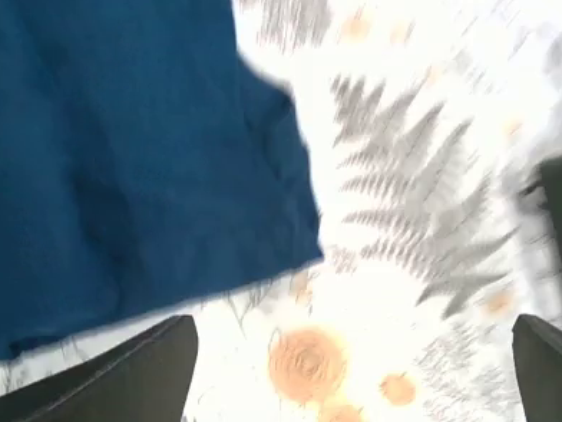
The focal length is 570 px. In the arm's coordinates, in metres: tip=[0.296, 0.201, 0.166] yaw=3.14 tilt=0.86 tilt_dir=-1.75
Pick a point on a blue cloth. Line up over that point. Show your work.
Blue cloth: at (105, 171)
Where the gripper would land: (296, 283)
Gap right in the picture ≈ -0.098 m
Gap up in the picture ≈ 0.059 m
Picture right, in the arm's axes = (cos(yaw), sin(yaw)) = (cos(3.14), sin(3.14)) = (-1.000, 0.002)
Picture up, in the arm's axes = (-sin(yaw), cos(yaw)) = (-0.002, -1.000)
Move = gap right × picture right + gap up × picture up = -0.098 × (-1.000, 0.002) + 0.059 × (-0.002, -1.000) = (0.098, -0.059) m
Target = tip + move = (0.296, 0.201) + (0.098, -0.059) = (0.394, 0.142) m
Length of the move = √(0.098² + (-0.059)²) = 0.114 m
Already lined up (within 0.02 m)? 0.114 ≥ 0.02, so no
